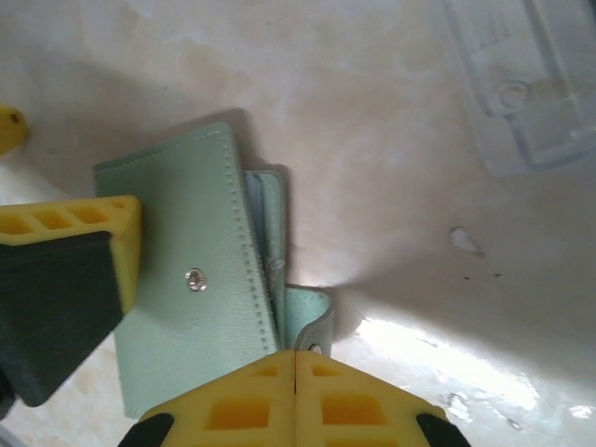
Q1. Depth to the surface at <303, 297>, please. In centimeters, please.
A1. 13.7 cm

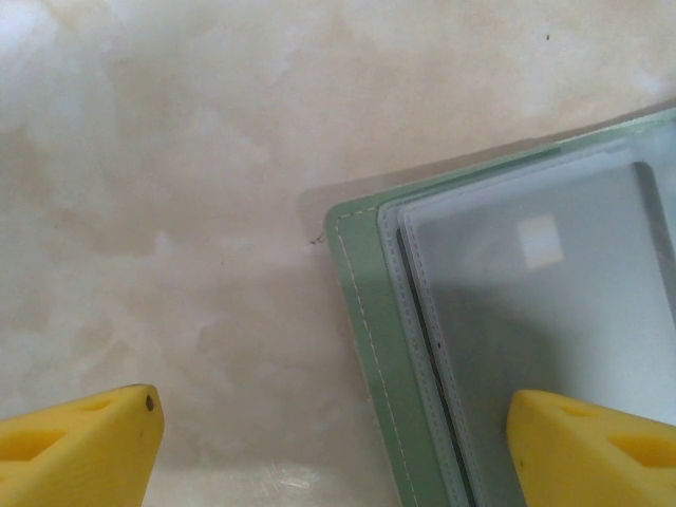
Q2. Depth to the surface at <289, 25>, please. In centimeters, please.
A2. 10.7 cm

